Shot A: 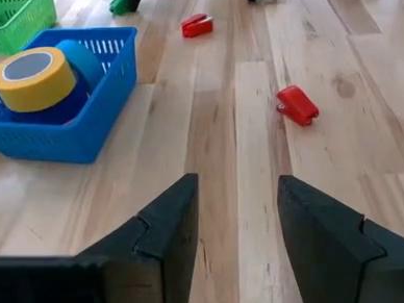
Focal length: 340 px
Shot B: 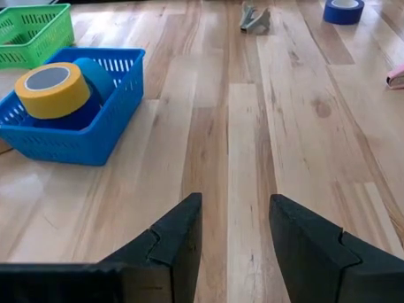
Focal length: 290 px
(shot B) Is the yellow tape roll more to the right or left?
left

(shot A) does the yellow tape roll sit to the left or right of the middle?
left

